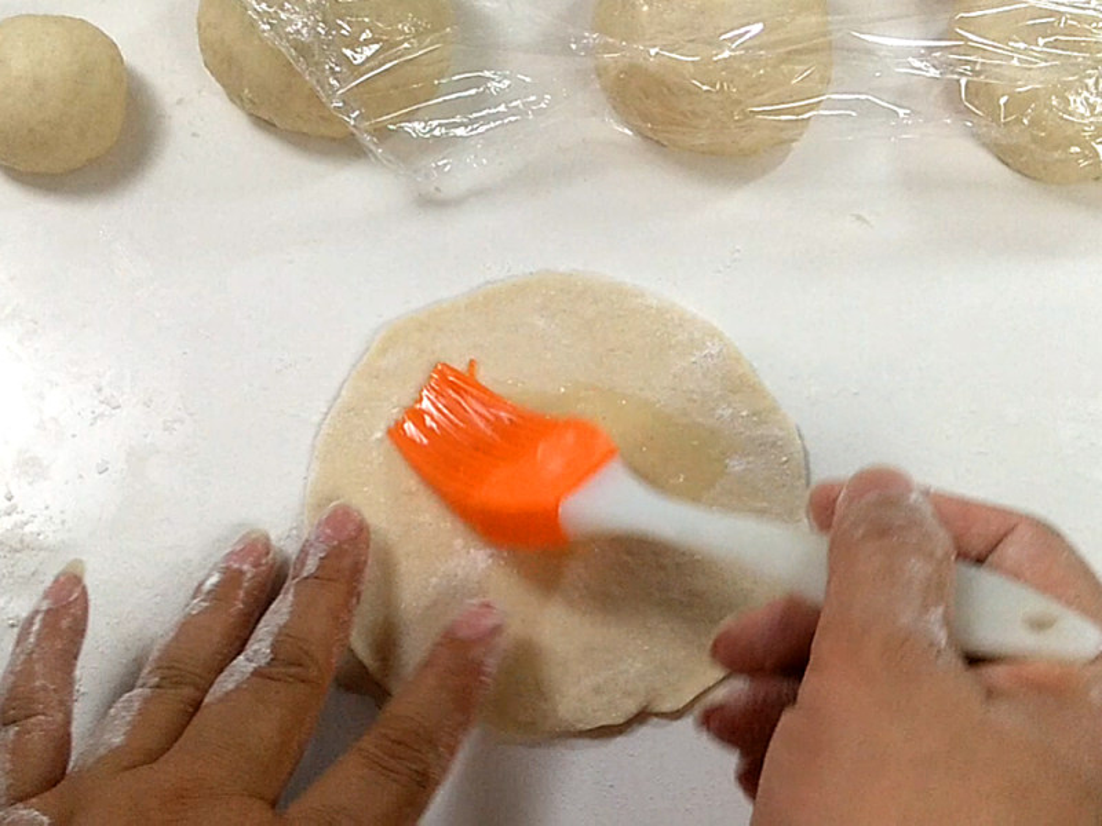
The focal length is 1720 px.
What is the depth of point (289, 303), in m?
0.464
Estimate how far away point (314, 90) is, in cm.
44.8
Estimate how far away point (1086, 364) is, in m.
0.461
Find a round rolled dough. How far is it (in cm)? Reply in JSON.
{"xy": [588, 588], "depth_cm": 43.5}
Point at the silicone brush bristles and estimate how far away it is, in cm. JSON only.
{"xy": [499, 459], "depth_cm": 42.1}
